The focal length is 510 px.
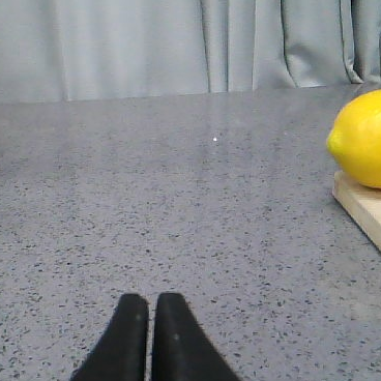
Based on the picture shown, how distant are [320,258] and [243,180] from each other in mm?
124

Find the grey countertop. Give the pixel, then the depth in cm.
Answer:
(131,216), 36.5 cm

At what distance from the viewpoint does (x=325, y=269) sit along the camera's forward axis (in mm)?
299

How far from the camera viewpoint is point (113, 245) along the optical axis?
327 mm

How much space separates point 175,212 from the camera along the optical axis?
14.51 inches

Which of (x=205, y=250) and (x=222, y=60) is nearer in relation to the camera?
(x=205, y=250)

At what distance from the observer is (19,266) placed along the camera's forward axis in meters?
0.31

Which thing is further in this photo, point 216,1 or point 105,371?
point 216,1

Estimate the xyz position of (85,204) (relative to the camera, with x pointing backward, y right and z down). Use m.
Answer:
(-0.385, -0.080, 0.011)

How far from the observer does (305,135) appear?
521 millimetres

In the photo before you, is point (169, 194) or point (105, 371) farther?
point (169, 194)

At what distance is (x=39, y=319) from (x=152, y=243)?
0.09 meters

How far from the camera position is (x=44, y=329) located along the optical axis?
0.25m

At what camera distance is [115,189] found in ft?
1.34

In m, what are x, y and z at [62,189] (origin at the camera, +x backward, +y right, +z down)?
(-0.413, -0.105, 0.000)

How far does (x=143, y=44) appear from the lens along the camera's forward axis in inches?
26.44

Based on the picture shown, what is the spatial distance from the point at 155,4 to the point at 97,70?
116 mm

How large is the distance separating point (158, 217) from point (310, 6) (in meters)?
0.43
